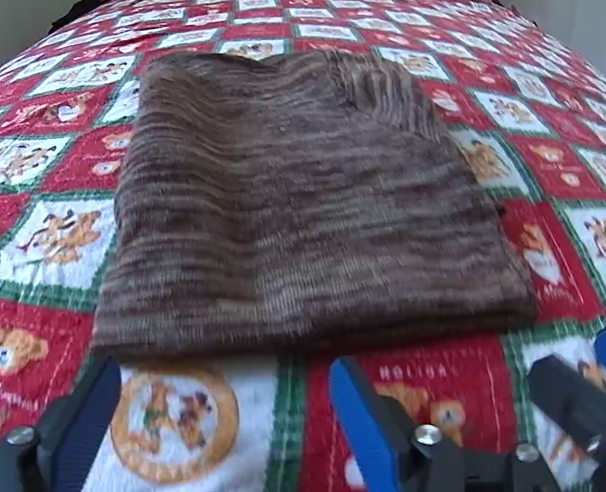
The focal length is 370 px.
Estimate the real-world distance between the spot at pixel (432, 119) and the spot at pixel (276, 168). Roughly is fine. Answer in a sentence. The estimated distance from the spot at pixel (276, 168) to the spot at pixel (432, 119) is 0.10 m.
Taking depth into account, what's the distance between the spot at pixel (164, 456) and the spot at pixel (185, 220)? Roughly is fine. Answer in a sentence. The straight-line distance between the spot at pixel (164, 456) and the spot at pixel (185, 220) is 0.10 m.
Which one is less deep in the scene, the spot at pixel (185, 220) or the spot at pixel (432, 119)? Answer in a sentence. Of the spot at pixel (432, 119) and the spot at pixel (185, 220), the one nearer the lens is the spot at pixel (185, 220).
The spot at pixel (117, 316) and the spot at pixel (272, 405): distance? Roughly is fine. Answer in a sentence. The spot at pixel (117, 316) and the spot at pixel (272, 405) sit about 0.07 m from each other.
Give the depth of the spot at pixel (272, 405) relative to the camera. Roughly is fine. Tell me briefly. The depth of the spot at pixel (272, 405) is 0.13 m.
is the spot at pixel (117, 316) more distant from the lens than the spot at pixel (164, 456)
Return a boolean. True
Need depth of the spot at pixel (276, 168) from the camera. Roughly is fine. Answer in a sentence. Looking through the camera, the spot at pixel (276, 168) is about 0.19 m away.
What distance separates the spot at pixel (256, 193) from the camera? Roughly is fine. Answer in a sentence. The camera's distance to the spot at pixel (256, 193) comes out to 0.18 m.
